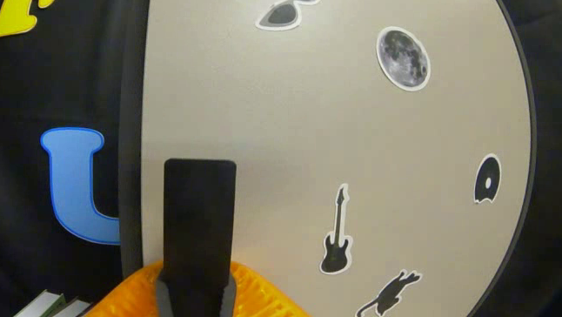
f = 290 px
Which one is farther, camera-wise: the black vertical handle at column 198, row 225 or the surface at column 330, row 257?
The surface at column 330, row 257
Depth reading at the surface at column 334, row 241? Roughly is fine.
Approx. 156mm
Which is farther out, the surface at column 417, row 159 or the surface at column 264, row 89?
The surface at column 417, row 159
